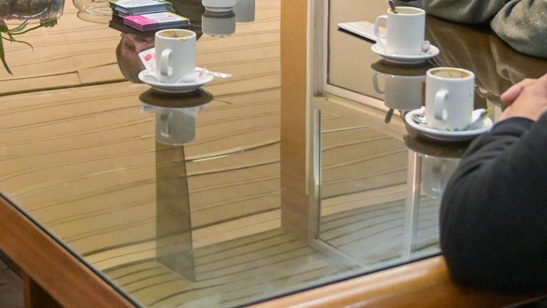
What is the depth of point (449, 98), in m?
1.802
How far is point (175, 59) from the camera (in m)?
2.086
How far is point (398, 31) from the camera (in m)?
2.270
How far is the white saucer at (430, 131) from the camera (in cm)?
180.5
